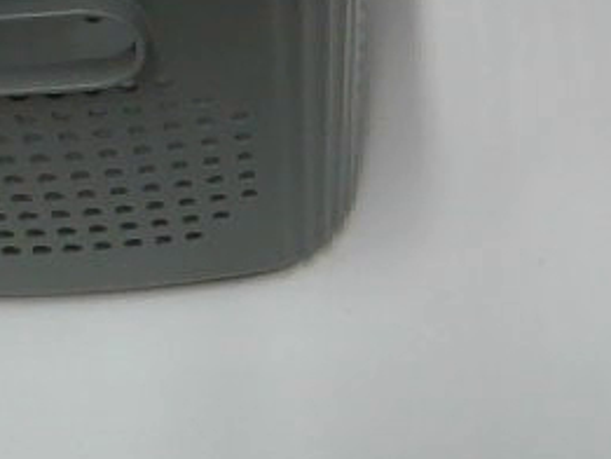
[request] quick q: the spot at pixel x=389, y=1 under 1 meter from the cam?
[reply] yes
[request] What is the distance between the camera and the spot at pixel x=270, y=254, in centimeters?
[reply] ~41 centimeters
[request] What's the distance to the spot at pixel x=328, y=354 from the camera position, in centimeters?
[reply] ~40 centimeters
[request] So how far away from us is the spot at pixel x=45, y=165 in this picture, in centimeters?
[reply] ~35 centimeters
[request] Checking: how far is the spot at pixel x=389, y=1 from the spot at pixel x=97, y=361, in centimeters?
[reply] ~20 centimeters
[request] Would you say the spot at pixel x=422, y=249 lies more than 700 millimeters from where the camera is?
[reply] no
